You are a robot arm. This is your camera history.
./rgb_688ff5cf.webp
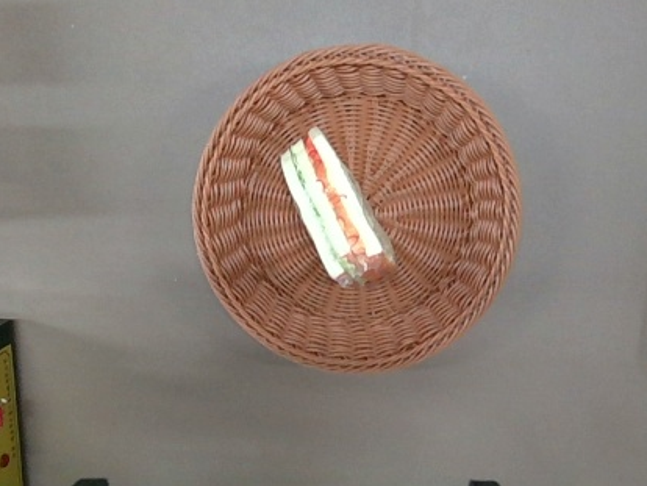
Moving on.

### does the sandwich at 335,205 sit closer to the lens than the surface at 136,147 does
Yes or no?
Yes

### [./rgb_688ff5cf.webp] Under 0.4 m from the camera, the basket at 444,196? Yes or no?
No

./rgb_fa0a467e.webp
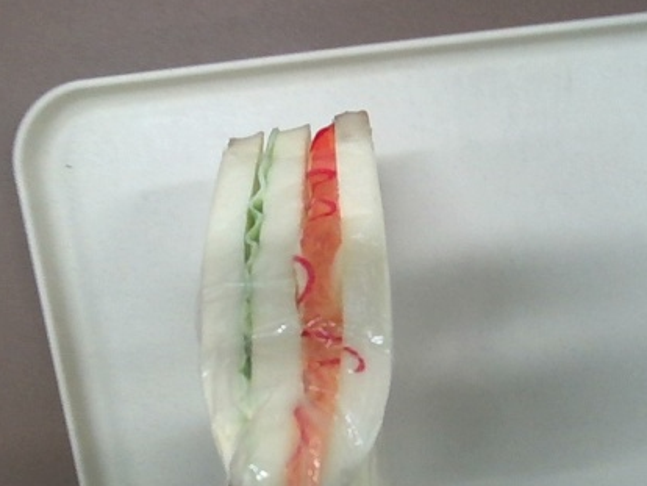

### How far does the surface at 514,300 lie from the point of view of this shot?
0.266 m, roughly.

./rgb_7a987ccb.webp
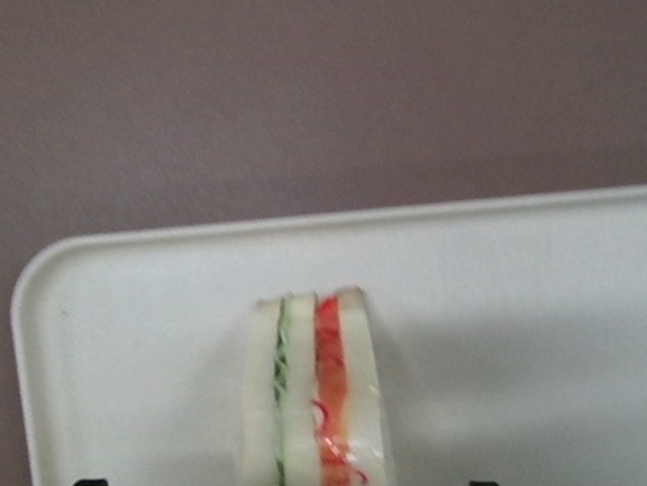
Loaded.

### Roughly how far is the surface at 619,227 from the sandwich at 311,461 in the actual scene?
It comes to 0.175 m.

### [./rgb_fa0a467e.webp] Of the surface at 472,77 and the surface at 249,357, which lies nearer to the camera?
Closer: the surface at 249,357

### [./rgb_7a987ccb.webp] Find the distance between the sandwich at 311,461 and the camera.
Estimated at 0.182 m.

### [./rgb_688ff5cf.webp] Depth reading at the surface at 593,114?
Looks like 0.576 m.

